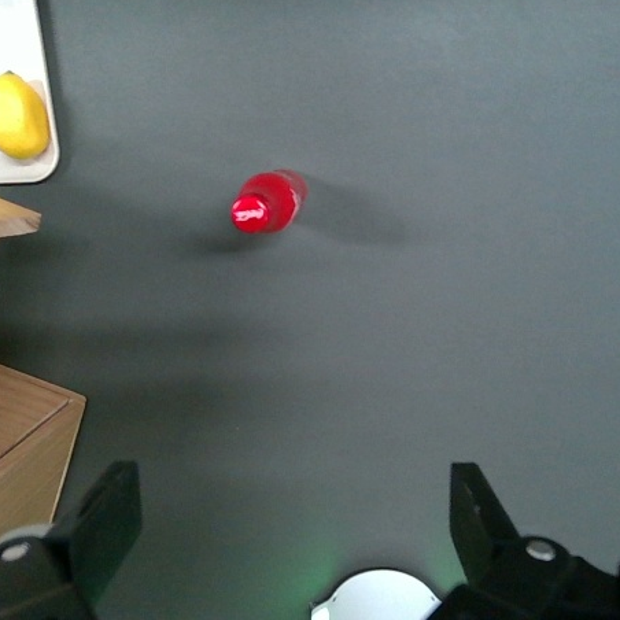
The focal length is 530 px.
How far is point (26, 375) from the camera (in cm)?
63.4
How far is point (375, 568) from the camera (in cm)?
68.6
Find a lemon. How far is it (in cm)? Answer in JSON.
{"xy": [15, 111], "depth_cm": 51.0}
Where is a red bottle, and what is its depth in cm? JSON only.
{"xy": [270, 198], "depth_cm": 40.5}
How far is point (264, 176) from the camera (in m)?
0.468
